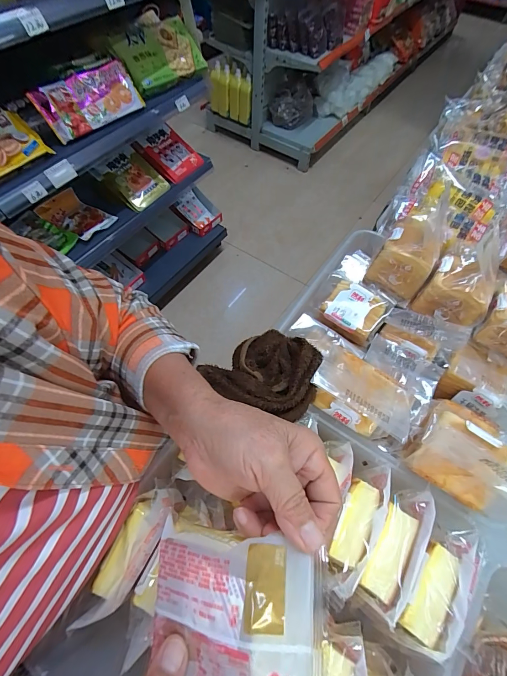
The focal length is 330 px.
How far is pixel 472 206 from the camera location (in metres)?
0.430

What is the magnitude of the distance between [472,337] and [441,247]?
11.6 cm

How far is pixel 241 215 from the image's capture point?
1.618 m

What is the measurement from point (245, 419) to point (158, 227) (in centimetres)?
111.6

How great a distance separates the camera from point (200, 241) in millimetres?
1333

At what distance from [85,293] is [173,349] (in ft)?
0.253

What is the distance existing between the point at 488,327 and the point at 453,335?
0.147 feet

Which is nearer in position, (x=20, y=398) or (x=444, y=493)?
(x=20, y=398)

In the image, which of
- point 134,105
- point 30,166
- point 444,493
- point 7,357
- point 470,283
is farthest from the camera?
point 134,105

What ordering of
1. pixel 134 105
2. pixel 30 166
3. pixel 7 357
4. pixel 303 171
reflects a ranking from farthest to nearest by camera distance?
1. pixel 303 171
2. pixel 134 105
3. pixel 30 166
4. pixel 7 357

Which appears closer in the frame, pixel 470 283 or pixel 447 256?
pixel 470 283

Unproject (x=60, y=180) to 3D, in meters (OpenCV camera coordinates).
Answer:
(-0.386, -0.314, 0.657)

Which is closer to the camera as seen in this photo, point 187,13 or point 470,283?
point 470,283

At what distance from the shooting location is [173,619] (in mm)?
198

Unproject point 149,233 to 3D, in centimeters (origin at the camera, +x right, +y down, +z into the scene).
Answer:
(-36.2, -36.4, 114.8)

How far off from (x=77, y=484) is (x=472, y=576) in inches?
12.41

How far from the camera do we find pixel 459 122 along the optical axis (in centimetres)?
52.1

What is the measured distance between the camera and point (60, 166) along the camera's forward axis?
64.6cm

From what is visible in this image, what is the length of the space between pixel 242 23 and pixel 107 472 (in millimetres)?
1279

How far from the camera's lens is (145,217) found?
3.476 feet

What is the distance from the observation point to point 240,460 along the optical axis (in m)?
0.183

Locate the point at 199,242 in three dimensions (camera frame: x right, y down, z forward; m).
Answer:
(-0.219, -0.385, 1.330)

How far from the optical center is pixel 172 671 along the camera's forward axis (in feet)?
0.615
